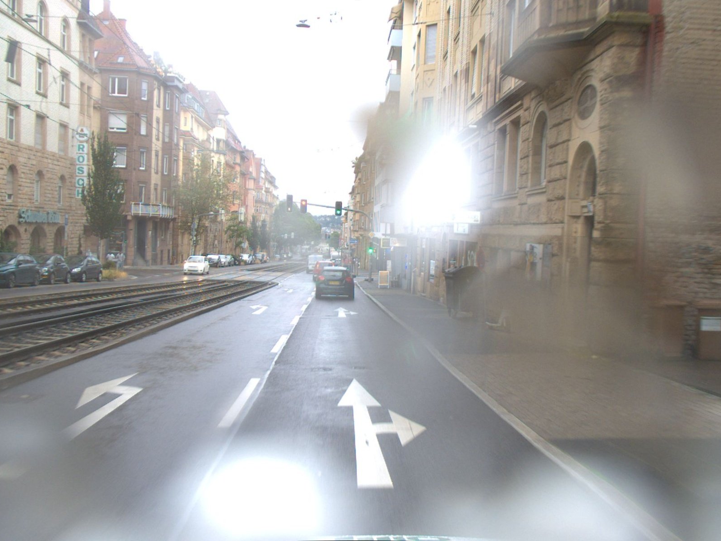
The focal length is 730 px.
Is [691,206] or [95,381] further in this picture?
[691,206]

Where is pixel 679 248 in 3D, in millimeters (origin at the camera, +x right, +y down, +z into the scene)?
(5300, -344, 12115)

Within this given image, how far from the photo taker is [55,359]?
10160 millimetres

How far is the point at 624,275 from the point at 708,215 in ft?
5.64

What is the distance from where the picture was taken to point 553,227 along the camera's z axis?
1502 centimetres

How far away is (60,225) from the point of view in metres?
49.4

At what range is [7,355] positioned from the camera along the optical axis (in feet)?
34.1

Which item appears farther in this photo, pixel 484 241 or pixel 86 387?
pixel 484 241

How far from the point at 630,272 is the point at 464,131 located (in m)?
14.3

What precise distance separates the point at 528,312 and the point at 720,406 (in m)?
9.37

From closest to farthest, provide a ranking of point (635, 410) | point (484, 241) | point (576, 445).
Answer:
point (576, 445), point (635, 410), point (484, 241)

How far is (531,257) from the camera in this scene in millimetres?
15290

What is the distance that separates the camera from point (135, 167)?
70622 mm

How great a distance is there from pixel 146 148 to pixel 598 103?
64305mm

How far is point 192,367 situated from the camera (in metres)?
10.3

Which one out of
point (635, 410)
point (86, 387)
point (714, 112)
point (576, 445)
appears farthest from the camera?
point (714, 112)

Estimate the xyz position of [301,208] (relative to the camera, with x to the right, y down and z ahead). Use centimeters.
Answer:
(-451, -453, 5567)

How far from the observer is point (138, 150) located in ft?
232

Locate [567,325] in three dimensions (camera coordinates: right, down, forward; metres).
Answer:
(4.05, 1.02, 14.26)

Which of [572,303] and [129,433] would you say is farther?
[572,303]

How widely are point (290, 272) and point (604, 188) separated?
55.8m

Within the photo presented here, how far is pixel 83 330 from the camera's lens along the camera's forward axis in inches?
616

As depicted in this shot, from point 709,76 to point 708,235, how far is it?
248 cm
